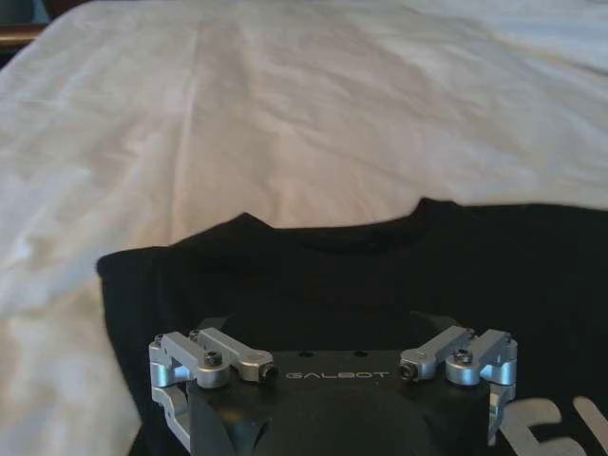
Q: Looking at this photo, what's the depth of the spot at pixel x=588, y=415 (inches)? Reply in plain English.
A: The spot at pixel x=588, y=415 sits about 8 in away.
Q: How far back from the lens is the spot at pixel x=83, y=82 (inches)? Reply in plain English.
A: Looks like 24 in.
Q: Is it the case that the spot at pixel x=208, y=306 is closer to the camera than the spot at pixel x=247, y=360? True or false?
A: false
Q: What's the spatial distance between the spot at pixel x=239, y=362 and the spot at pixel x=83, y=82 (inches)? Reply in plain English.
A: Roughly 26 in.
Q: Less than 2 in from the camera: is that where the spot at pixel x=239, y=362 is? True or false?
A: false
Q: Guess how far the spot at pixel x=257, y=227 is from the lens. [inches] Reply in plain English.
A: Maybe 12 in.
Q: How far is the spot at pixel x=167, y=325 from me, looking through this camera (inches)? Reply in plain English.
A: About 9 in.
